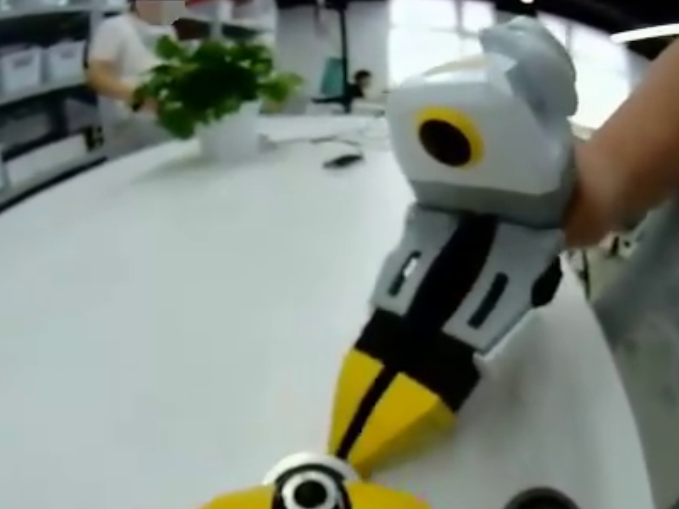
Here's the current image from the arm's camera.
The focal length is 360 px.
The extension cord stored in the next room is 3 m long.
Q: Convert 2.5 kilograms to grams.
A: 2500 grams
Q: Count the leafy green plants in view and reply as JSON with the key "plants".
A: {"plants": 1}
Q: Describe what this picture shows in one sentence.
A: A grey and white handheld device with a yellow and black tip is held over a white table, with a leafy potted plant, shelves and people in the blurry background.
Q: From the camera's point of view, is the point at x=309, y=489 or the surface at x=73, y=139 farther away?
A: surface at x=73, y=139
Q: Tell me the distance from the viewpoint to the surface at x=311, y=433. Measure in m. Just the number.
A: 0.152
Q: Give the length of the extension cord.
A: 3 m
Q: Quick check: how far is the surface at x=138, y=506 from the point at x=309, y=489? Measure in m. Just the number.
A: 0.078
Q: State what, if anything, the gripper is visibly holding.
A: Nothing can be seen held in the gripper.
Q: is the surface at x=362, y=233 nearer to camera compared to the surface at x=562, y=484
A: no
